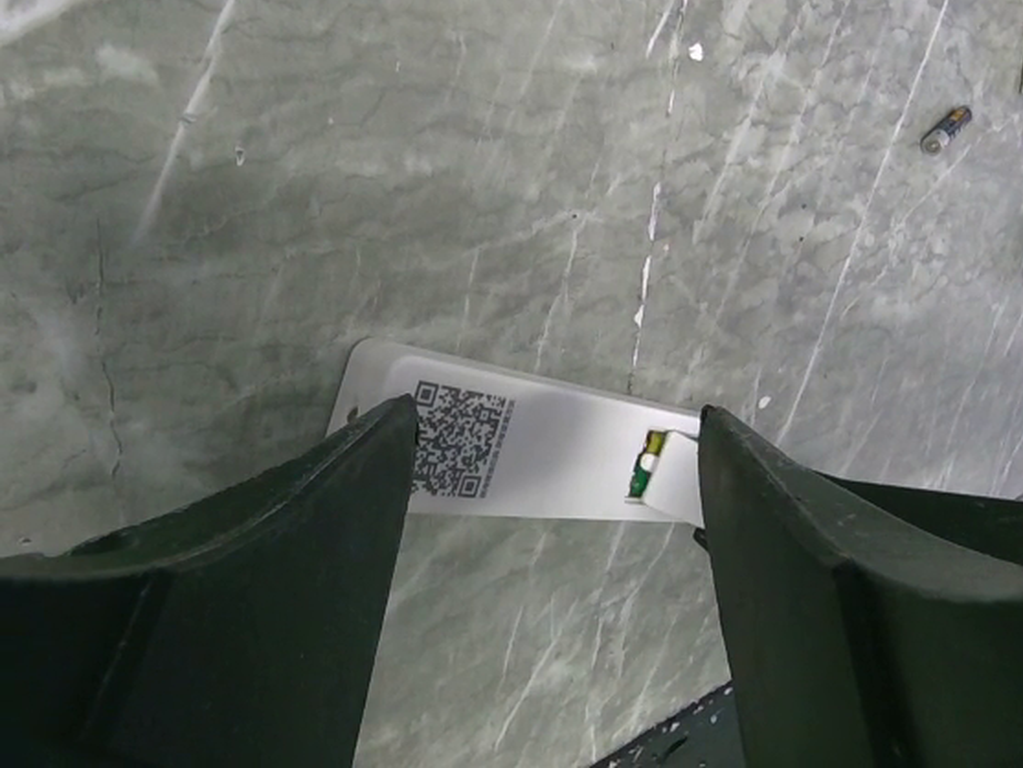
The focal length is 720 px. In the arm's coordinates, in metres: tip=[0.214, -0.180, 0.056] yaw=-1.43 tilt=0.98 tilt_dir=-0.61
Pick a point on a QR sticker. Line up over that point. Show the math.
QR sticker: pixel (463, 423)
Where the gripper would land: (460, 381)
Offset right in the image ~ 0.000 m
Offset up in the image ~ -0.010 m
Image right, in the arm's axes = (cos(yaw), sin(yaw)) = (cos(-1.43), sin(-1.43)) = (0.140, -0.990)
Image up, in the arm's axes = (-sin(yaw), cos(yaw)) = (0.990, 0.140)
Move = offset right * image right + offset up * image up = 0.000 * (0.140, -0.990) + (-0.010) * (0.990, 0.140) = (-0.010, -0.001) m
New position = tip + move = (0.214, -0.180) + (-0.010, -0.001) = (0.204, -0.181) m
Distance to move = sqrt((-0.010)**2 + (-0.001)**2) = 0.010 m
Lined up before the move (within 0.02 m)? 0.010 < 0.02, so yes
